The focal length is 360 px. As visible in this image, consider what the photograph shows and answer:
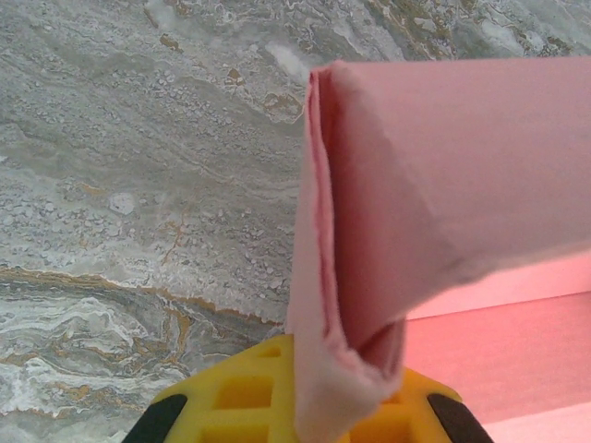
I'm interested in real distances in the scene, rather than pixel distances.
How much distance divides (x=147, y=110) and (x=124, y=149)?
2.2cm

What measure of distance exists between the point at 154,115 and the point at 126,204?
0.045 meters

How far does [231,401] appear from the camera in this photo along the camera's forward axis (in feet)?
0.227

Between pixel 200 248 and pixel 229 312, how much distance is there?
34 millimetres

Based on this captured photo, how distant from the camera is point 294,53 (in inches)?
7.83

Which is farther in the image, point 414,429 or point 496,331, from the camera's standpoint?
point 496,331

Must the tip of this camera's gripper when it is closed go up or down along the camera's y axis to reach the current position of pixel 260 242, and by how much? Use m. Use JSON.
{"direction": "up", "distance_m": 0.025}

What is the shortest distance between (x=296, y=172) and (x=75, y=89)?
11.1cm

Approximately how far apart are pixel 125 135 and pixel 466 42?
0.219m

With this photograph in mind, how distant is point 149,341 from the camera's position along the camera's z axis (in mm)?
166

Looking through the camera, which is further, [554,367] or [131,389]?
[131,389]

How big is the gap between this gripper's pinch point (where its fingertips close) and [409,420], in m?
0.040

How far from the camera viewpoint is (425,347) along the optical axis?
0.132 m

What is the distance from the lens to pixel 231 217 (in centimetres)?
18.2

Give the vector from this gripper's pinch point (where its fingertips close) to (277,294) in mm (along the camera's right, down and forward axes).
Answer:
(-13, 2, 93)

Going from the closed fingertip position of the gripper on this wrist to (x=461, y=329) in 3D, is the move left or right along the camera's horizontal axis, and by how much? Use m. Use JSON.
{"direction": "right", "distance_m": 0.060}

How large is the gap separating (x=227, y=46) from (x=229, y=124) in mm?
41

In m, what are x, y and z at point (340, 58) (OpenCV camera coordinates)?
(0.023, -0.094, 0.208)

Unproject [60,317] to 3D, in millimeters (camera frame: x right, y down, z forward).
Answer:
(-104, 41, 156)

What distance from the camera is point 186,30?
0.594 ft

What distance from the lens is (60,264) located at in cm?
15.7

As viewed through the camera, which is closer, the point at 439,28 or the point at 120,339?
the point at 120,339

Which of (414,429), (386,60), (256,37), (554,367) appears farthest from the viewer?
(386,60)

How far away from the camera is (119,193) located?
0.167 metres

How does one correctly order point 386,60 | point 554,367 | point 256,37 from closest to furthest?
1. point 554,367
2. point 256,37
3. point 386,60

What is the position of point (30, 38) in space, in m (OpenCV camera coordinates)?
(-0.120, -0.082, 0.160)

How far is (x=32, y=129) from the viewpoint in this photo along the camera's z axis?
15.7cm
